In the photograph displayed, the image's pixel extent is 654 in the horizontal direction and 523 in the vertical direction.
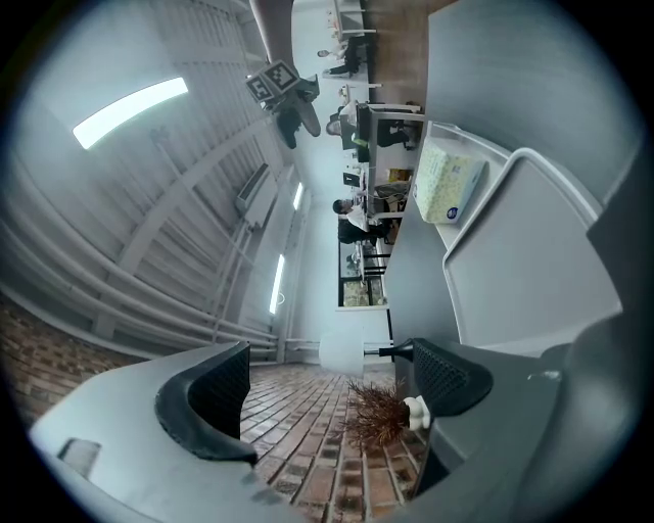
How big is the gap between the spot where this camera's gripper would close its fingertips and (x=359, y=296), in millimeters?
4204

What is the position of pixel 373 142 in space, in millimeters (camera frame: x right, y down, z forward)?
(360, -1011, 1080)

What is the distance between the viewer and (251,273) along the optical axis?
2.51 m

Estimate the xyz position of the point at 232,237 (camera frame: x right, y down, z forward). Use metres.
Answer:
(-1.674, -0.421, 2.346)

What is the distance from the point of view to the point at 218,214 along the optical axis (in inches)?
81.87

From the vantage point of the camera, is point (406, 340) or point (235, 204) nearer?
point (406, 340)

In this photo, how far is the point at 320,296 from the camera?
4012 mm

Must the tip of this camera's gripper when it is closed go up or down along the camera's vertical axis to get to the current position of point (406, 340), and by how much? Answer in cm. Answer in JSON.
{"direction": "down", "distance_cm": 30.0}

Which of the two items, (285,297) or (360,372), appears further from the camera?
(285,297)

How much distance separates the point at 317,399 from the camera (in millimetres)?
749

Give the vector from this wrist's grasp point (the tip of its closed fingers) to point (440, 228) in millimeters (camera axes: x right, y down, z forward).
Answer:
(196, -116, 136)

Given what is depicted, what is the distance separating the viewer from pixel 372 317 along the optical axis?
144.45 inches

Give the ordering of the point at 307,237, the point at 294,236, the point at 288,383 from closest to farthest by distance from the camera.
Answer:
1. the point at 288,383
2. the point at 294,236
3. the point at 307,237

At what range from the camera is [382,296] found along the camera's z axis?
4.05 m

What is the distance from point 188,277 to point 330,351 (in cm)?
216.0

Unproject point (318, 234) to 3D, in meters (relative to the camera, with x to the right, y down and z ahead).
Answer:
(-0.403, -0.902, 4.930)

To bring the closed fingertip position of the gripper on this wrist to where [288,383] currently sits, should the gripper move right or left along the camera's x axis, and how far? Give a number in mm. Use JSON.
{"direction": "left", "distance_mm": 376}

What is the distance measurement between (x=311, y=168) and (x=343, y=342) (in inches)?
200.86

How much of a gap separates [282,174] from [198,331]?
14.376 feet

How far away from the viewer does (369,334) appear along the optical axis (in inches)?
135.50

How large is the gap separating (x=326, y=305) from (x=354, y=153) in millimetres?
3398

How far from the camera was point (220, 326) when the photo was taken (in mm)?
1664

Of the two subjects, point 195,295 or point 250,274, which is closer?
point 195,295

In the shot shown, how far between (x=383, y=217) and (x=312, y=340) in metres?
3.06

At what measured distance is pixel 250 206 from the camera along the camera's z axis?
245.4 cm

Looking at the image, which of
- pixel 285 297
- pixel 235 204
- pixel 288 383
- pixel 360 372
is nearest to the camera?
pixel 360 372

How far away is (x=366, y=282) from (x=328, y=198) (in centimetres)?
325.1
